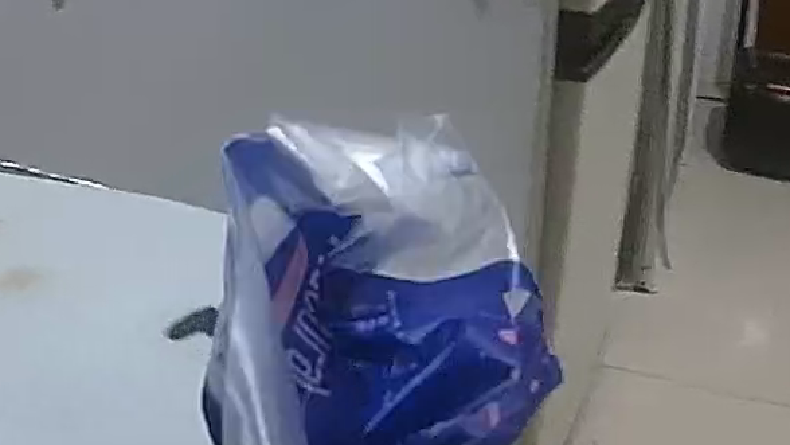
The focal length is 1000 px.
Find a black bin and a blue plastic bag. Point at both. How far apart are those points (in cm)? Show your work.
Black bin: pixel (774, 131), depth ≈ 216.5 cm
Blue plastic bag: pixel (378, 343), depth ≈ 13.0 cm
Difference across the image ≈ 104.4 cm
Depth difference = 216.5 − 13.0 = 203.5 cm
Straight-line distance = √(difference across the image² + depth difference²) = √(104.4² + 203.5²) = 228.7 cm
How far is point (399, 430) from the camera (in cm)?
12.4
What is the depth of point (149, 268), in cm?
44.1
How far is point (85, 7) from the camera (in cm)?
111.9
